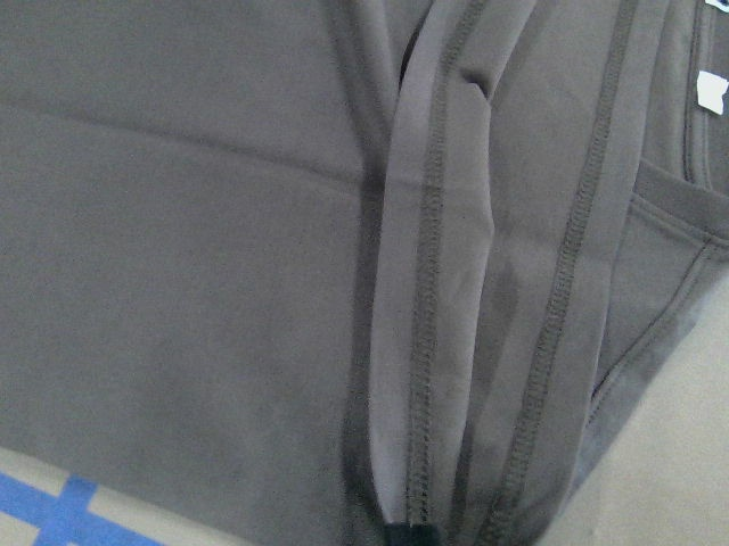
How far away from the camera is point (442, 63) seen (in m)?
0.224

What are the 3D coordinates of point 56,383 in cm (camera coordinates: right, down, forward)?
(-10.3, 3.8, 17.5)

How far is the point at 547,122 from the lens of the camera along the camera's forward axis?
0.221 m

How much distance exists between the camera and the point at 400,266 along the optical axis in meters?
0.193

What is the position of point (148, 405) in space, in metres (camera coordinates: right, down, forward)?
(-0.073, 0.045, 0.176)

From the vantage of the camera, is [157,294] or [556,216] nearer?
[157,294]

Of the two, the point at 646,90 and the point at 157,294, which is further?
the point at 646,90

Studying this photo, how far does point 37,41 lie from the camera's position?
0.211m

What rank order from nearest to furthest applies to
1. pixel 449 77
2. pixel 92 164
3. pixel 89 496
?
pixel 89 496, pixel 92 164, pixel 449 77

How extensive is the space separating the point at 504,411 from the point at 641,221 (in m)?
0.097

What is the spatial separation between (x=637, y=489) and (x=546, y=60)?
6.91 inches

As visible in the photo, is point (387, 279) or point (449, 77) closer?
point (387, 279)

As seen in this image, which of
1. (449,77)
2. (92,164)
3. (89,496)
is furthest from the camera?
(449,77)

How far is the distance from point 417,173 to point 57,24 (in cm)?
15.9

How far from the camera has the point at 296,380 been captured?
0.183 metres

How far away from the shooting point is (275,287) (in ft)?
0.628

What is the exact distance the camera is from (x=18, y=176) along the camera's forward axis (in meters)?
0.195

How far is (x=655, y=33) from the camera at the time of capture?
239 mm

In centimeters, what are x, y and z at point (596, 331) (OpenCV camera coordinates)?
(8.7, 2.3, 19.8)

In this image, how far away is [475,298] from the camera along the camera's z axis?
193 millimetres

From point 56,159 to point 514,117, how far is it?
0.181 meters

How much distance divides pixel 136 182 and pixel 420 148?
0.362 ft
